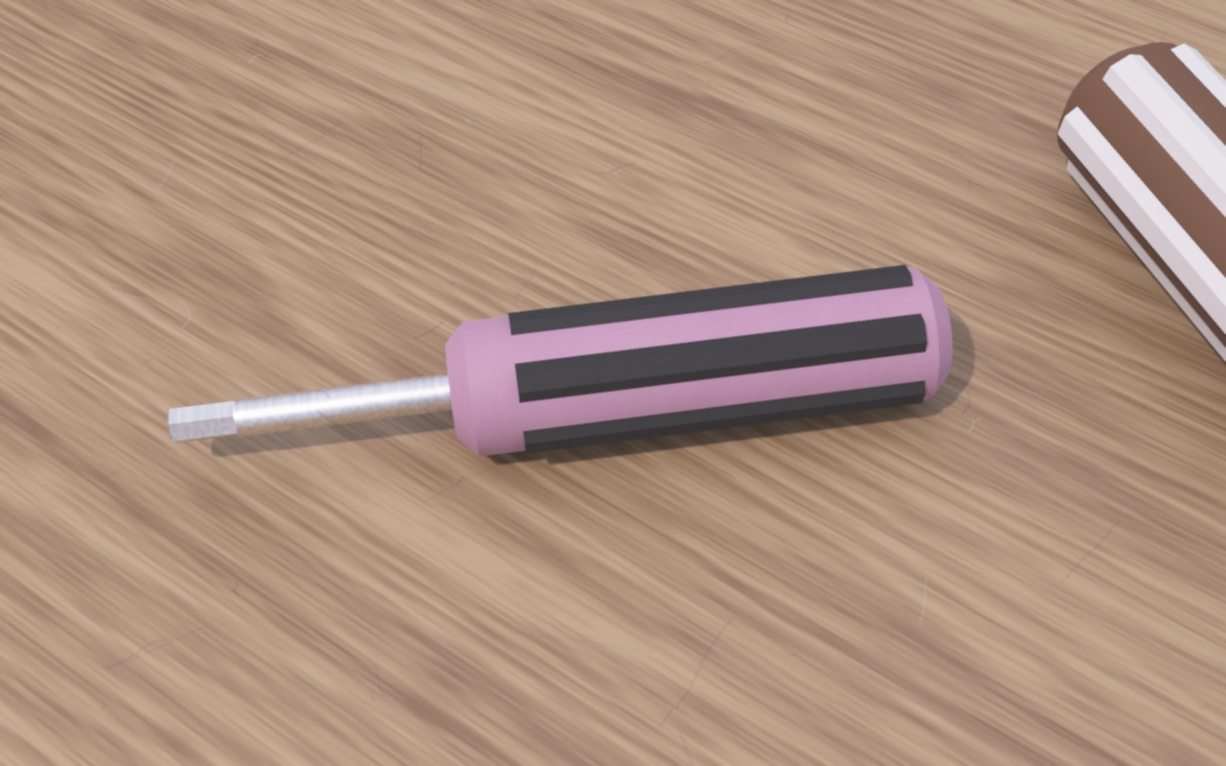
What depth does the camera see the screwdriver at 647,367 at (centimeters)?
22.7
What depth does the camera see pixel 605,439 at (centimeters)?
23.2
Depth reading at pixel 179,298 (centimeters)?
26.4
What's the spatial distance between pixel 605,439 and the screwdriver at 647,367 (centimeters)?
1.3
